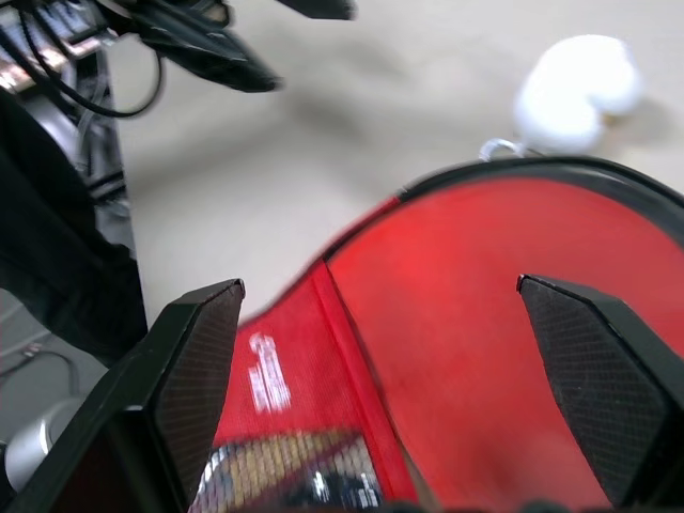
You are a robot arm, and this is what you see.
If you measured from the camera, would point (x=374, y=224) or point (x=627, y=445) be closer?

The nearer one is point (x=627, y=445).

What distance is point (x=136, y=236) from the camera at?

Somewhere near 12.0 in.

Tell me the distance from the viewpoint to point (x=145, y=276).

Estimated at 11.1 in.

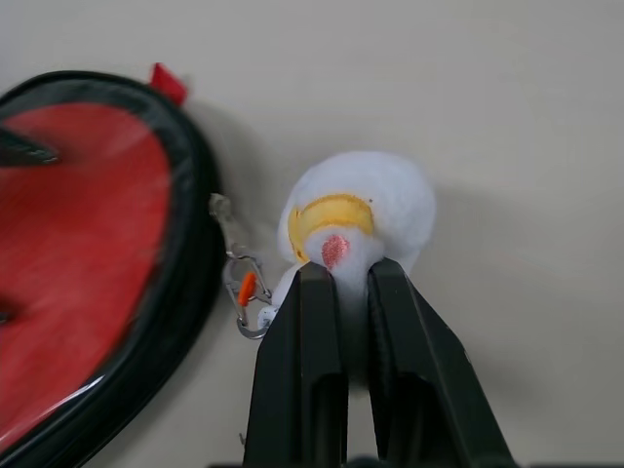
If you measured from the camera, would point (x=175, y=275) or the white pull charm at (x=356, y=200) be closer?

The nearer one is the white pull charm at (x=356, y=200).

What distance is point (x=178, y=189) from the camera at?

Somewhere near 6.5 in.

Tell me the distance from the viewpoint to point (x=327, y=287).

Estimated at 2.9 in.

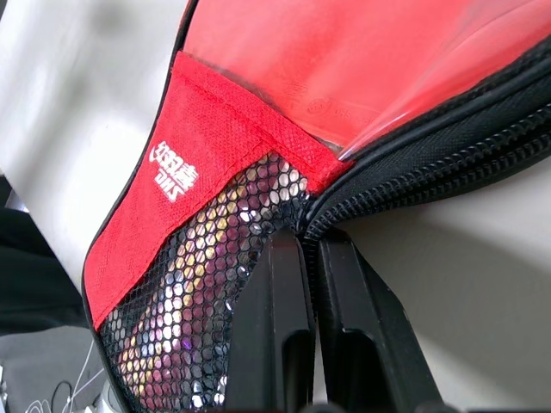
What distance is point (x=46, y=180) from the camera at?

Somewhere near 11.5 in.

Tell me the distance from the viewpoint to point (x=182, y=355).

Estimated at 4.3 in.

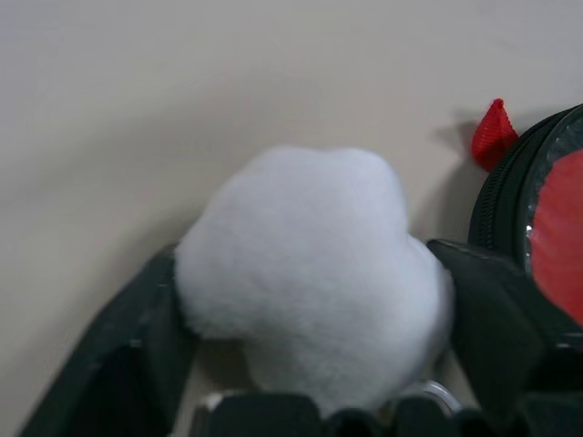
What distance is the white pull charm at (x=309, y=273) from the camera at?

Somewhere near 2.6 in.

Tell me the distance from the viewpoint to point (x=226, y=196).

Estimated at 2.9 in.

